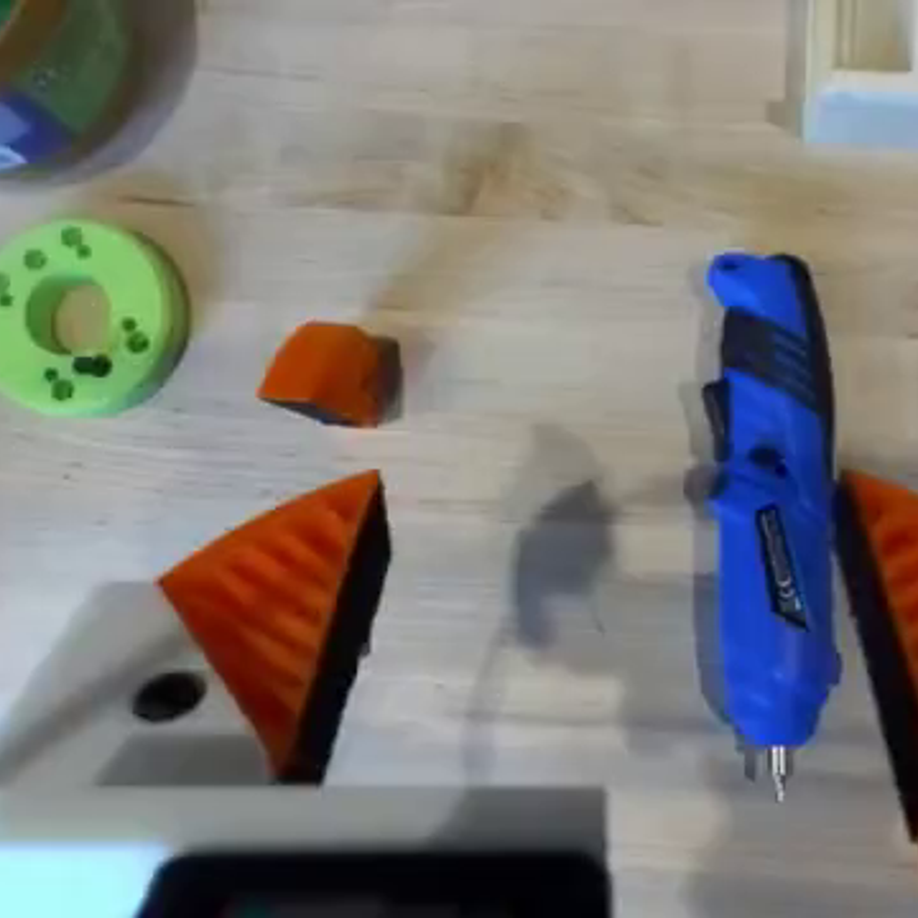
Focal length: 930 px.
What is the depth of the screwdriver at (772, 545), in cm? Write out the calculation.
Actual span ≈ 23.0 cm
Edges: (764, 255), (780, 800)
Span in pixels = √((780 - 764)² + (800 - 255)²) = 545 px
Depth = focal length × actual span / span in pixels = 930 × 23.0 / 545 = 39.2 cm
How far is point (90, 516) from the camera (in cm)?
42.3
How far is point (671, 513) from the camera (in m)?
0.42
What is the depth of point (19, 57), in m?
0.35
